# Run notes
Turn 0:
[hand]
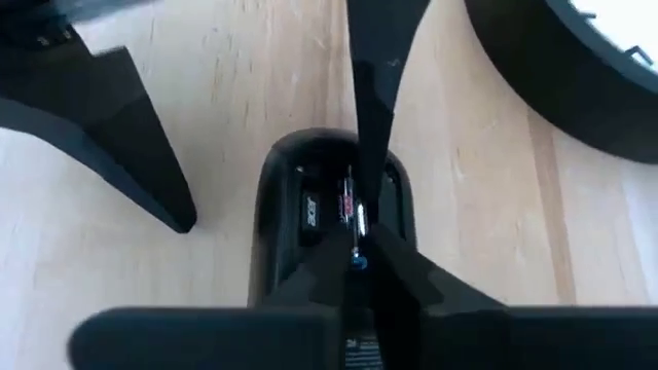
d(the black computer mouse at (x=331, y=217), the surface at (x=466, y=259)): 0.06 metres
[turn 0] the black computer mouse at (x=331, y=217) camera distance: 0.11 metres
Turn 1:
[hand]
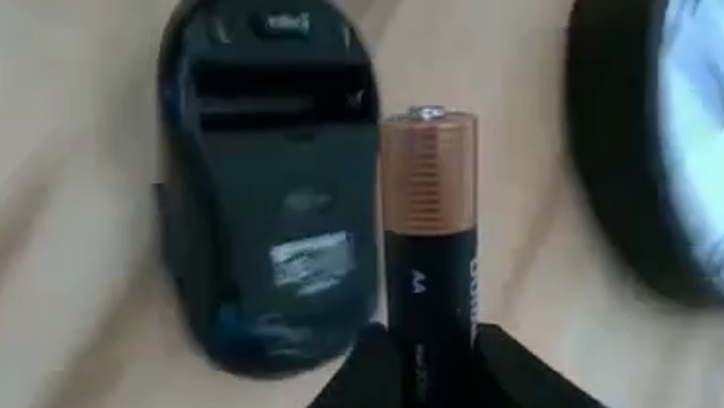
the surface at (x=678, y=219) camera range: 0.26 metres
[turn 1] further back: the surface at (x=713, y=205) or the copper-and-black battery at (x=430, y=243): the surface at (x=713, y=205)
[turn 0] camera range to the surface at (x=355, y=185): 0.11 metres
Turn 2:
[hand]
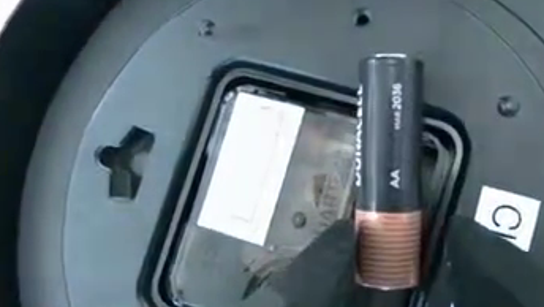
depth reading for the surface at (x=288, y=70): 0.13 metres
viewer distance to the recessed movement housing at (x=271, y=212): 0.12 metres
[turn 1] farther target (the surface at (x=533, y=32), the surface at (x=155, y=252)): the surface at (x=533, y=32)
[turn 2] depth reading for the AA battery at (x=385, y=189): 0.10 metres
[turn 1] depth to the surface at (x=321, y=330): 0.16 metres
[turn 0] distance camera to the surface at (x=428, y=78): 0.16 metres
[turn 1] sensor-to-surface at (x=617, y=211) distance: 0.27 metres
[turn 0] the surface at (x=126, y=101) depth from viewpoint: 0.09 metres
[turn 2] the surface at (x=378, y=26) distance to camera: 0.12 metres
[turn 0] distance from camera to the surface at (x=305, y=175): 0.11 metres
